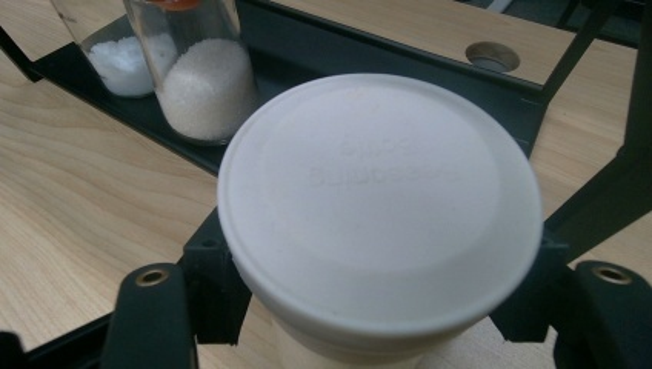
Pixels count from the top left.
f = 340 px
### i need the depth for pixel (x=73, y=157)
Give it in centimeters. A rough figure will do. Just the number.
24

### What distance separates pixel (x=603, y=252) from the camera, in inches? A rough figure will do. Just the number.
8

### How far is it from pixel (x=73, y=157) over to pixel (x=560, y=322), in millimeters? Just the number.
292

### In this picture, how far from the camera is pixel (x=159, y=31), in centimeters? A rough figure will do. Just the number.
17

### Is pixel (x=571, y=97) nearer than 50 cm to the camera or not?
Yes

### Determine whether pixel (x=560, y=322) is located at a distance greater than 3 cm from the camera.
Yes

